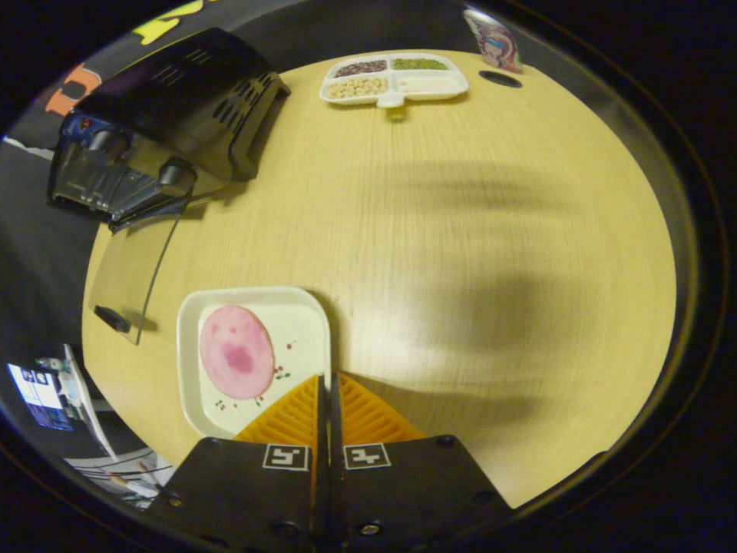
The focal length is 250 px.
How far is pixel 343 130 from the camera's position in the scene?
7.26 inches

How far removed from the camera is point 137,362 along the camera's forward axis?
0.209m

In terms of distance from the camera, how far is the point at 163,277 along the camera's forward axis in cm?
21.3

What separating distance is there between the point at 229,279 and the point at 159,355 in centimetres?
16.5

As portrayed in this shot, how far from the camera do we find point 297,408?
0.331 feet

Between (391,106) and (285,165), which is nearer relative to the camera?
(391,106)

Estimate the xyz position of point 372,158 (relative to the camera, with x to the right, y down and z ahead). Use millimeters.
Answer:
(7, -103, 169)

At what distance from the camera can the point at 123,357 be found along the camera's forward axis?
0.227m

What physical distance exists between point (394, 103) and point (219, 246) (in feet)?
0.698

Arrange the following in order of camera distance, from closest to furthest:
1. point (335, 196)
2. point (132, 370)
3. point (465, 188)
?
1. point (465, 188)
2. point (335, 196)
3. point (132, 370)

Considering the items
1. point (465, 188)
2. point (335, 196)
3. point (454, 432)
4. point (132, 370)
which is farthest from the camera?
point (132, 370)

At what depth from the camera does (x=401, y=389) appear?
129 mm

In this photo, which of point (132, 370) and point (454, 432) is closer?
point (454, 432)

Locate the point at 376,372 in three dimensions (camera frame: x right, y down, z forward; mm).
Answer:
(7, 64, 136)

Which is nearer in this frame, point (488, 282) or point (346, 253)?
point (488, 282)

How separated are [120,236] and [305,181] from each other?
1.401 ft

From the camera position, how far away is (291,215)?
0.176 meters

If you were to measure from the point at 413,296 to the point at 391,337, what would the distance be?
0.096 feet

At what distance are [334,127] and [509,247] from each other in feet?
0.618

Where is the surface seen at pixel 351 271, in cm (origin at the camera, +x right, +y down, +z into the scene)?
(-1.1, -0.4, 15.3)

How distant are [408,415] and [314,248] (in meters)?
0.138

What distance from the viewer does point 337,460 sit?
63 mm

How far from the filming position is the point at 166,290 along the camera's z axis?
8.16 inches
